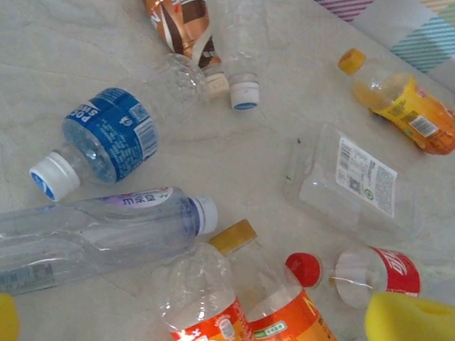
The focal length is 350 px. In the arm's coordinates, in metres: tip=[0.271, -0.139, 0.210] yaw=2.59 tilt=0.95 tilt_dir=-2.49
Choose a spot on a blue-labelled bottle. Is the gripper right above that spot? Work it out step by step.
Blue-labelled bottle: pixel (113, 131)
Where the gripper would land: (70, 323)
Error right in the image ≈ 0.003 m
Error up in the image ≈ 0.124 m
Image right, in the arm's axes = (cos(yaw), sin(yaw)) = (cos(2.59), sin(2.59)) = (-0.852, 0.524)
Image up, in the arm's axes = (-sin(yaw), cos(yaw)) = (-0.524, -0.852)
Move = error right × image right + error up × image up = 0.003 × (-0.852, 0.524) + 0.124 × (-0.524, -0.852) = (-0.068, -0.104) m
New position = tip + move = (0.271, -0.139) + (-0.068, -0.104) = (0.203, -0.243) m
Length of the move = √((-0.068)² + (-0.104)²) = 0.124 m
Lined up (within 0.02 m)? 0.124 ≥ 0.02, so no
